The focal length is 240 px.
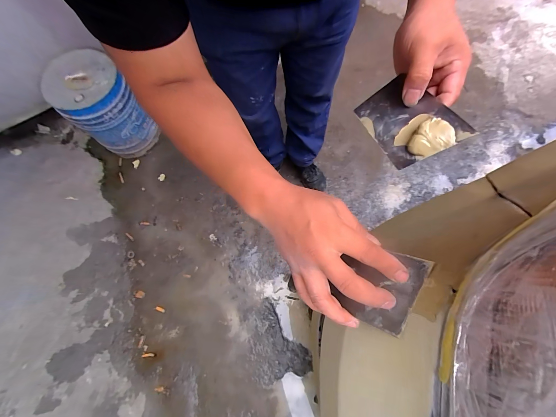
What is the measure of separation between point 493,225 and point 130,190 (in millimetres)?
1305

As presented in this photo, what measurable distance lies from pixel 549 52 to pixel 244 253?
2.015 metres

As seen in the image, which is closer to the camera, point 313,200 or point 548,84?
point 313,200

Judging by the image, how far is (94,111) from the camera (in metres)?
0.866

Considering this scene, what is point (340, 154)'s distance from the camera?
1.197m

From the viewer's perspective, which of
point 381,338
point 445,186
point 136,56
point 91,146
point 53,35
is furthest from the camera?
point 91,146

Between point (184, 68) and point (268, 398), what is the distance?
1098 mm

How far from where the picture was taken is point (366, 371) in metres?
0.243

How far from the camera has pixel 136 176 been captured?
1180 millimetres

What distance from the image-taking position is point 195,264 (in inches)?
41.01

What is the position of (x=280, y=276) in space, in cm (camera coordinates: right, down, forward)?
(1.1, 28.5, 101.8)

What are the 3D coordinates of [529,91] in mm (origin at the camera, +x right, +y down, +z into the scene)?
(1336, -624, 1292)

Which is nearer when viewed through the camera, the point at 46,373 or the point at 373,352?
the point at 373,352

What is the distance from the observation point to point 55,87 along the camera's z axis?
88.0cm

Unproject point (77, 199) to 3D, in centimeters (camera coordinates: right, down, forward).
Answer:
(-91.1, -3.9, 110.2)

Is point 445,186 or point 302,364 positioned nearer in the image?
point 302,364

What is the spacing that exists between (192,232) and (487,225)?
103.4 cm

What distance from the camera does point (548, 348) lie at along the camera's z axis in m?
0.118

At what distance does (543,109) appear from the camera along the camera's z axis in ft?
4.115

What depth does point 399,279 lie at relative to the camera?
22.6 centimetres

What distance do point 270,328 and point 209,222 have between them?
51.7cm

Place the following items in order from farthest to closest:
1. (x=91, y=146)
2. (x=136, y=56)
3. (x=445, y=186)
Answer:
1. (x=91, y=146)
2. (x=445, y=186)
3. (x=136, y=56)

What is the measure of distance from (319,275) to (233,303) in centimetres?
86.0
